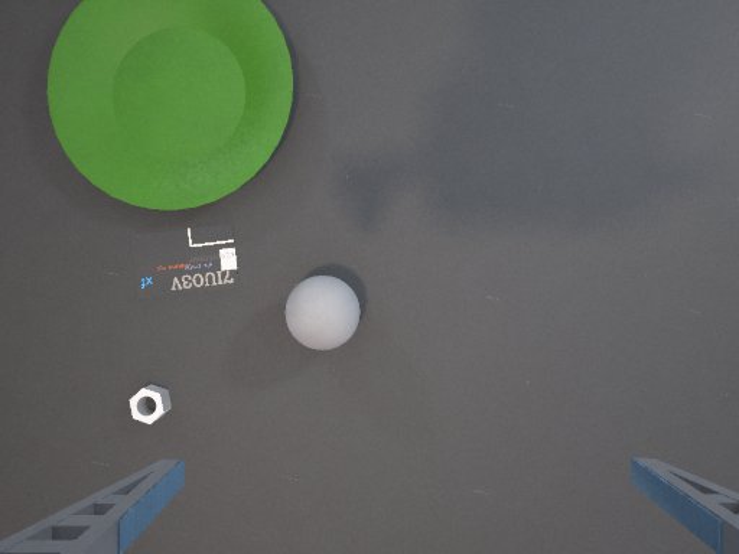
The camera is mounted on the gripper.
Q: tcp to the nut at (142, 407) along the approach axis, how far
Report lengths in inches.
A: 9.9
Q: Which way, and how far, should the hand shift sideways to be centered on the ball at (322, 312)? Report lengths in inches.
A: left 1.7
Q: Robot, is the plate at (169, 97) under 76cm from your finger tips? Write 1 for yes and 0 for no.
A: 1
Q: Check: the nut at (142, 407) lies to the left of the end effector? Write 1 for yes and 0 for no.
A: 1
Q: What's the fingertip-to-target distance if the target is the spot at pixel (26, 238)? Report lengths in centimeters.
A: 40.7
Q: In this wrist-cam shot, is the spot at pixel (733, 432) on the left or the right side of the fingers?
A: right
